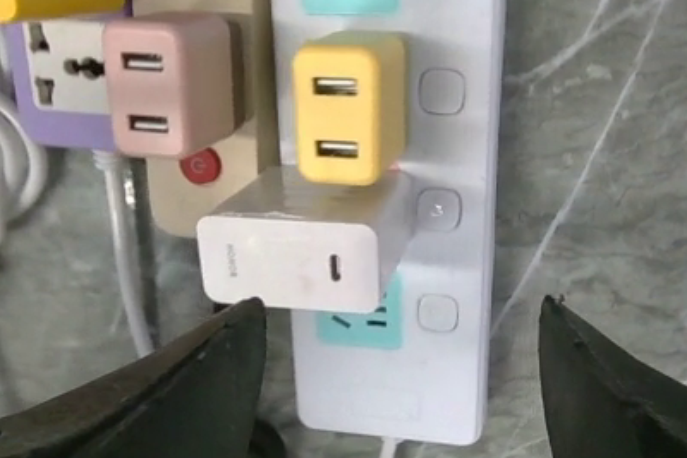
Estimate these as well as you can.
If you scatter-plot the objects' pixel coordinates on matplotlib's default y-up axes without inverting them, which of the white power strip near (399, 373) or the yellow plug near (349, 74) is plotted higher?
The white power strip.
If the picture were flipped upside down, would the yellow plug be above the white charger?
No.
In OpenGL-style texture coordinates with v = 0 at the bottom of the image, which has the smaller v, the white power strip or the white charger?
The white power strip.
